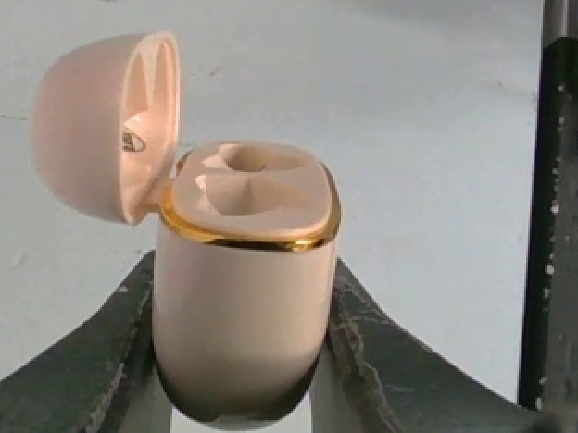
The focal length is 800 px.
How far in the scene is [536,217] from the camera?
0.423 m

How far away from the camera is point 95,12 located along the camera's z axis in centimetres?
38.0

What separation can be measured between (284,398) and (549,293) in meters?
0.334

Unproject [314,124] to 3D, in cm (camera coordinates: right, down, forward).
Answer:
(1.2, -4.6, 39.8)

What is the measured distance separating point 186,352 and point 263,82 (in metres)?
0.310

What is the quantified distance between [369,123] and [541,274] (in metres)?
0.117

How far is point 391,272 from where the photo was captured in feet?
1.289

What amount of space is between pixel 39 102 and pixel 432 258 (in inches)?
12.73

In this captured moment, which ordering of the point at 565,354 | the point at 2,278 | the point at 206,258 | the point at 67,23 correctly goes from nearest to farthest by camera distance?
the point at 206,258, the point at 2,278, the point at 67,23, the point at 565,354

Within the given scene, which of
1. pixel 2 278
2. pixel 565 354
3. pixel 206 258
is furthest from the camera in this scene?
pixel 565 354

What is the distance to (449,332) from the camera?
39.4 cm

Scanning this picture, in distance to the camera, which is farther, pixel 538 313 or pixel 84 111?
pixel 538 313

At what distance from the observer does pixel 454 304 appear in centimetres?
39.8

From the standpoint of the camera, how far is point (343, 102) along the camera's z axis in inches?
15.91

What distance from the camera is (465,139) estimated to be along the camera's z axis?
1.368ft

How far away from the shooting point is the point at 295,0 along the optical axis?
1.339ft

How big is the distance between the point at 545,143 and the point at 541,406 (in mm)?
136

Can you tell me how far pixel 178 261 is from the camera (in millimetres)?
94

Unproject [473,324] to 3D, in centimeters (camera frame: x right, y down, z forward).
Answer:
(9.0, 5.3, 39.9)

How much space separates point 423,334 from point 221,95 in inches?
5.96

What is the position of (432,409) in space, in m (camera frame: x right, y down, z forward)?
(0.014, 0.019, 0.081)

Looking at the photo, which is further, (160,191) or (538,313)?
(538,313)

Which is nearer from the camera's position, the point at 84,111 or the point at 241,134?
the point at 84,111
